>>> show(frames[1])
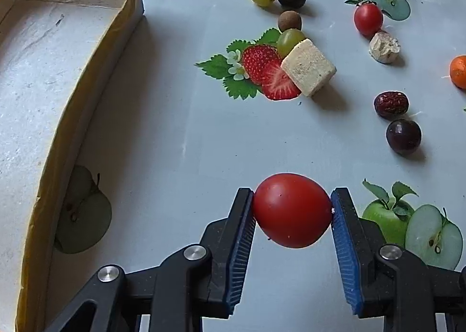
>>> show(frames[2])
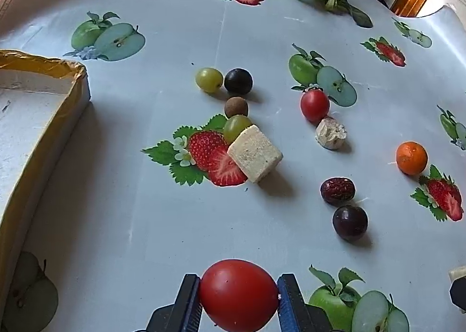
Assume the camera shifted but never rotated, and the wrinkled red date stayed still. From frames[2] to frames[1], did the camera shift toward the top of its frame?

No

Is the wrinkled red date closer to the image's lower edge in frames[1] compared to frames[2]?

No

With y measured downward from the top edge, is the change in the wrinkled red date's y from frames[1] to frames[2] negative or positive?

Positive

